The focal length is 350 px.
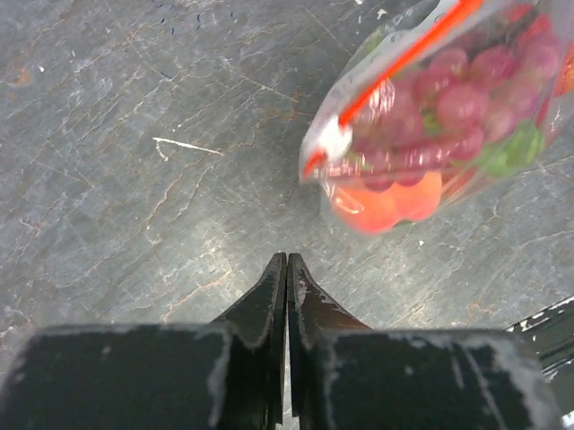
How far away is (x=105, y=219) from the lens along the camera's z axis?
13.25 inches

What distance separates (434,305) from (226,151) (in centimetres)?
26.2

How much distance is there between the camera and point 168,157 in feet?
1.106

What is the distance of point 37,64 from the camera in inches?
12.85

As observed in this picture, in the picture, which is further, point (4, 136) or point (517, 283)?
point (517, 283)

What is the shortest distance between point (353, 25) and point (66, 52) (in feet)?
0.906

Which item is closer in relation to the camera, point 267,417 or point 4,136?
point 267,417

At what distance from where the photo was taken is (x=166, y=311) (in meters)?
0.344

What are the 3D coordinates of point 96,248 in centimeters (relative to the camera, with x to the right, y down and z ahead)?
(-19.0, 3.3, 33.7)

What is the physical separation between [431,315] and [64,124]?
410 mm

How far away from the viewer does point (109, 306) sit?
0.341 metres

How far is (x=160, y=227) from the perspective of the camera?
34.0 centimetres

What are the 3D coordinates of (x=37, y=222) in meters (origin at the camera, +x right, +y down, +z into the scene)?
(-0.246, 0.008, 0.333)

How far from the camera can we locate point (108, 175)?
1.098 feet

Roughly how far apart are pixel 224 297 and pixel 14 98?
0.275 meters

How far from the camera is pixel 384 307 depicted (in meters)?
0.357

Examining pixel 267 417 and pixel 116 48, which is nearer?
pixel 267 417
